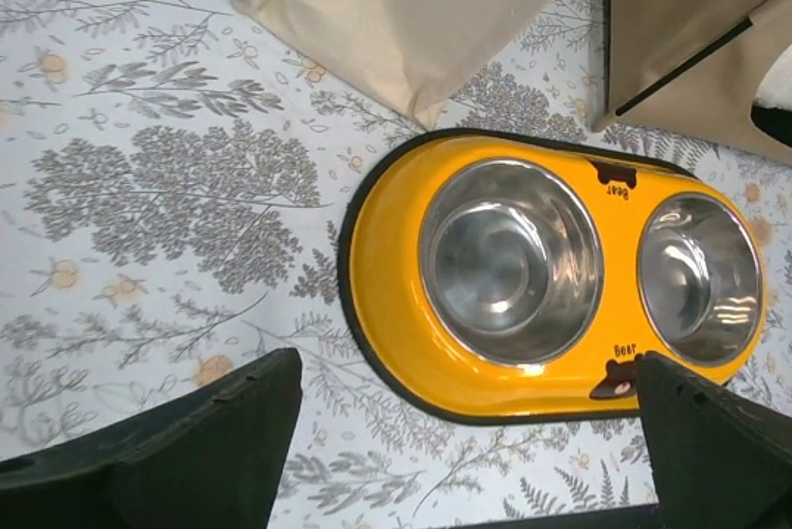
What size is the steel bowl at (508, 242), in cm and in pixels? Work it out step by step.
Physical span ~ 13.6 cm
Edge pixels: (510, 159), (510, 363)
Span in the image = 363 - 159 = 204 px
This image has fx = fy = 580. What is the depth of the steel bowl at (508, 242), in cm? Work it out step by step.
Depth = focal length * physical span / span in the image = 580 * 13.6 / 204 = 38.7 cm
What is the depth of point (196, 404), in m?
0.099
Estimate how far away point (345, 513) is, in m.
0.354
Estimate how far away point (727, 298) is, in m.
0.504
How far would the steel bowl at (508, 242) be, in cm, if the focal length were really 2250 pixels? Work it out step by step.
Depth = focal length * physical span / span in the image = 2250 * 13.6 / 204 = 150.0 cm
